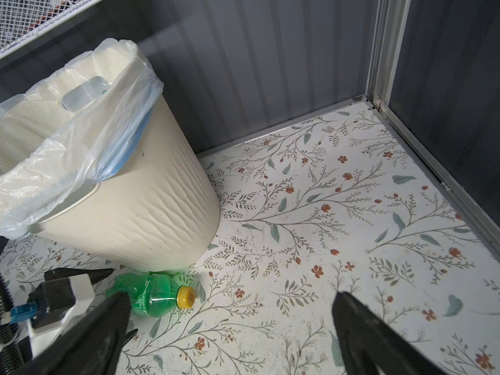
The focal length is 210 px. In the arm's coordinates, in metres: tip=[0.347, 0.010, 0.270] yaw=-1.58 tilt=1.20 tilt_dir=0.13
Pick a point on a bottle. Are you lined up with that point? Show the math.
Bottle: pixel (153, 291)
Where the gripper would land if lowered straight down: (295, 351)
Error right in the picture ≈ -0.202 m
Error up in the picture ≈ 0.076 m
Picture right, in the arm's axes = (cos(yaw), sin(yaw)) = (cos(-1.58), sin(-1.58)) = (-0.009, -1.000)
Picture up, in the arm's axes = (-sin(yaw), cos(yaw)) = (1.000, -0.009)
Move = error right × picture right + error up × picture up = -0.202 × (-0.009, -1.000) + 0.076 × (1.000, -0.009) = (0.078, 0.201) m
New position = tip + move = (0.347, 0.010) + (0.078, 0.201) = (0.425, 0.211) m
Distance to move = √(0.078² + 0.201²) = 0.216 m
Lined up (within 0.02 m)? 0.216 ≥ 0.02, so no
